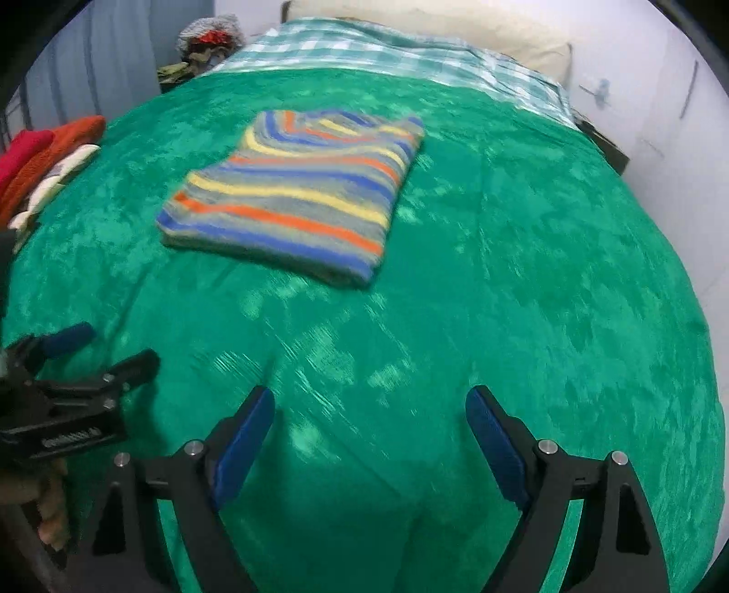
i need the depth for the striped garment at column 296, row 195
Answer:
roughly 190 mm
Does the point at column 192, row 211 fall at a range of less than 300 mm from the camera? (Y/N)
Answer:
Y
I need to know: is the point at column 472, row 184 nearer the camera than the point at column 130, row 274 is? (Y/N)
Answer:
N
camera distance: the point at column 528, row 282 less than the point at column 183, row 455? (Y/N)
Answer:
N
Need to know the nearer one: the point at column 369, row 141 or the point at column 410, row 108.
Answer:
the point at column 369, row 141
